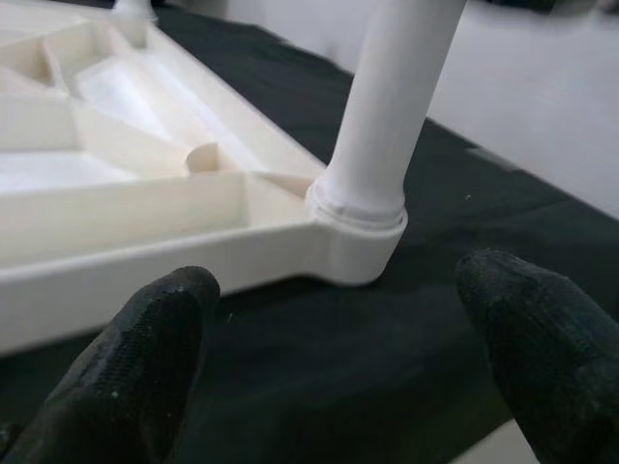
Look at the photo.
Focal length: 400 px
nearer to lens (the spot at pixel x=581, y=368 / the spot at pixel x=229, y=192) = The spot at pixel x=581, y=368
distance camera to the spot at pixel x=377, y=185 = 215 mm
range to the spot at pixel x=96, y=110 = 283 mm
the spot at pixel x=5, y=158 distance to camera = 276 mm
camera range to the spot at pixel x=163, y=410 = 67 mm
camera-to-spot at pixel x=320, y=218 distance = 222 mm
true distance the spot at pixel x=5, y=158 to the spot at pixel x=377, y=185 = 262 mm
